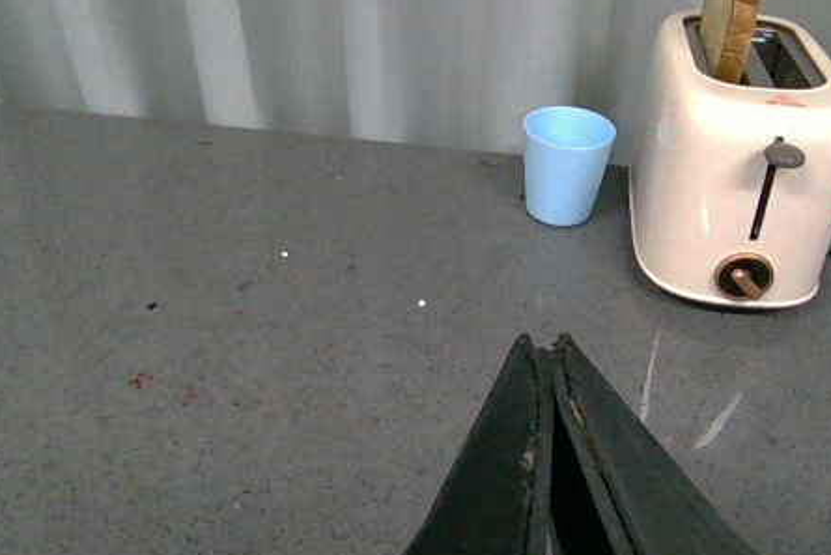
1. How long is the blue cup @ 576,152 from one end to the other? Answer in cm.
~10.5 cm
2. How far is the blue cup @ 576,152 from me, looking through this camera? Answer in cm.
~58.7 cm
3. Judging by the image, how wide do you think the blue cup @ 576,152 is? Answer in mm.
~66 mm
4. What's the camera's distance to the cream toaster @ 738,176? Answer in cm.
~48.0 cm
